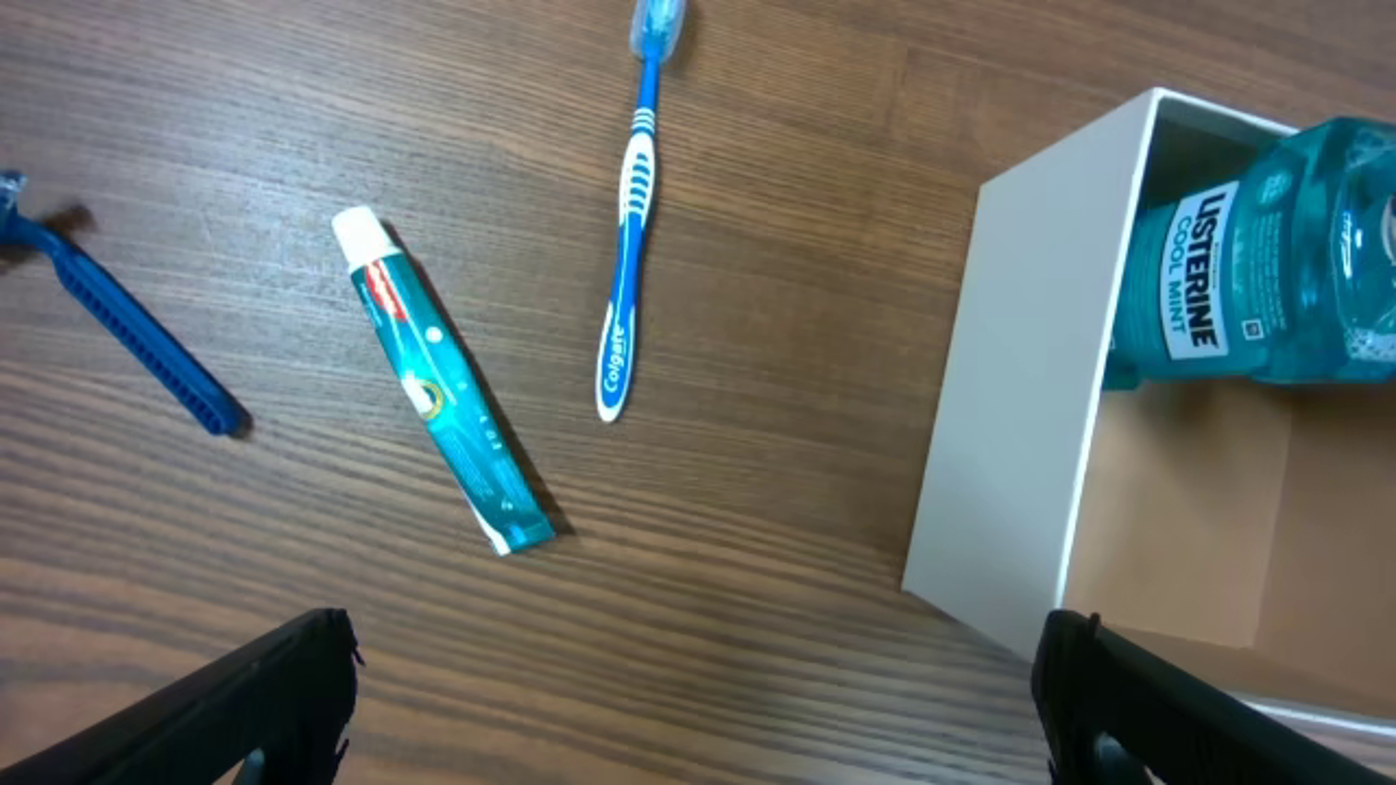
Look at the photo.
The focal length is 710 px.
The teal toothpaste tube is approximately 24 mm in width.
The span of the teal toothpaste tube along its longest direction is 143 mm.
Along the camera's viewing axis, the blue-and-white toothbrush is 283 mm out.
